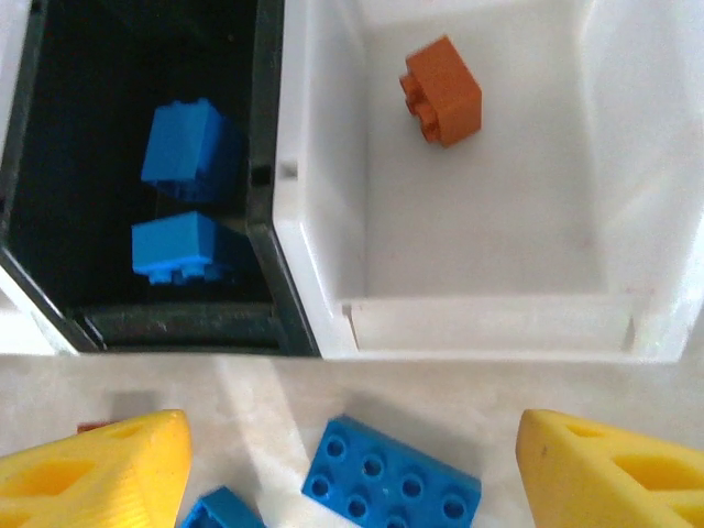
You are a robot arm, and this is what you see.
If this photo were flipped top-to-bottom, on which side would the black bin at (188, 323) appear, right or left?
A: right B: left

B: left

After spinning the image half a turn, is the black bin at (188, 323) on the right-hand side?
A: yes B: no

A: yes

